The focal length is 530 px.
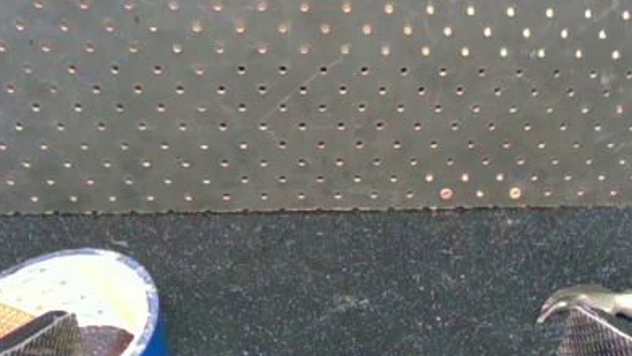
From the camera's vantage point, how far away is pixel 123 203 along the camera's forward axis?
14.38 inches

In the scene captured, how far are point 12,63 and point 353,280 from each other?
0.243 m

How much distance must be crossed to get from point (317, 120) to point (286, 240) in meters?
0.081

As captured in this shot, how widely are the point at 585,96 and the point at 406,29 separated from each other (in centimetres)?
13.1

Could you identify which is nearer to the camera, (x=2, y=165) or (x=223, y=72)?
(x=223, y=72)

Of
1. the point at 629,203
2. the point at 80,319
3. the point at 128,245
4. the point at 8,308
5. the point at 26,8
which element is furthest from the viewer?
the point at 629,203

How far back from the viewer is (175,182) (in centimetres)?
36.0

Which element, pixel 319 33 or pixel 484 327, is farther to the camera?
pixel 319 33

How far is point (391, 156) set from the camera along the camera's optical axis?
0.358 m

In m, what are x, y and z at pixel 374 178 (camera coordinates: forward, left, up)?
(0.365, -0.040, 0.000)

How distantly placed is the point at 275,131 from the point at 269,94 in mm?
26

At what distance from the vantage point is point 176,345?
0.279 m

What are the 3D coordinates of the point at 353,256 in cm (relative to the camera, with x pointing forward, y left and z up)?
(33.9, -2.4, -5.0)

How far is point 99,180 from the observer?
14.04 inches

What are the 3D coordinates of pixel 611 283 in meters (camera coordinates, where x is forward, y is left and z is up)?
(0.323, -0.181, -0.065)

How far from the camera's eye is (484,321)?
0.297m

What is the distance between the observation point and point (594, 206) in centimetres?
38.6

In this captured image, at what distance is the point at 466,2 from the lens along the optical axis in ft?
1.022

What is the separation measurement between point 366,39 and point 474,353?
0.616ft

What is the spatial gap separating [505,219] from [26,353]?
13.43 inches

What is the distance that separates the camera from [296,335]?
0.938 feet

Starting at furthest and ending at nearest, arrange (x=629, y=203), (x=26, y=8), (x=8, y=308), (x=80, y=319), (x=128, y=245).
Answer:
1. (x=629, y=203)
2. (x=128, y=245)
3. (x=26, y=8)
4. (x=80, y=319)
5. (x=8, y=308)

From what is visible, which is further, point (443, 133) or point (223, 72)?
point (443, 133)
